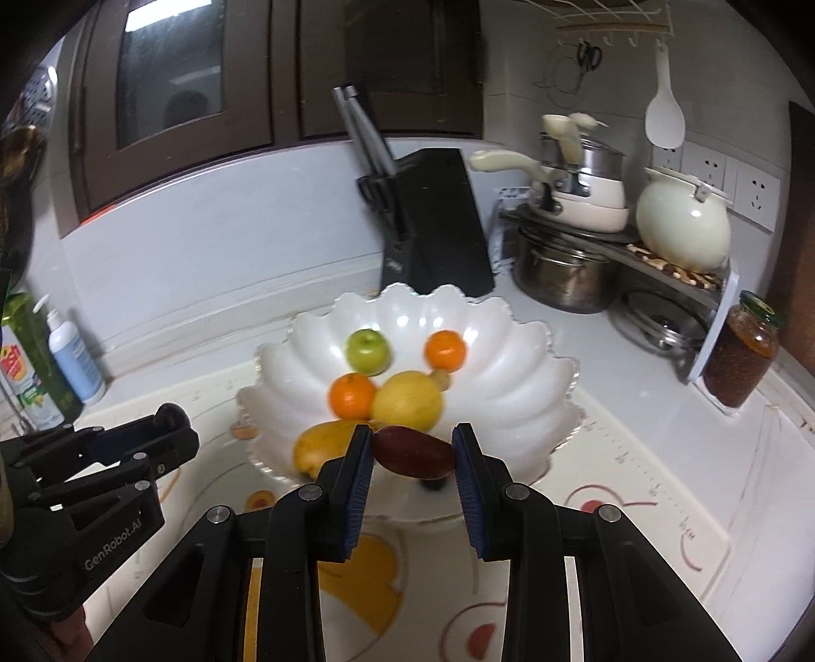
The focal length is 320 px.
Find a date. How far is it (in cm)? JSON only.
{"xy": [414, 452], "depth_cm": 11.2}
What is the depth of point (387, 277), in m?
0.460
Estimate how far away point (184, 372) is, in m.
0.358
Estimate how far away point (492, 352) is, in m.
0.333
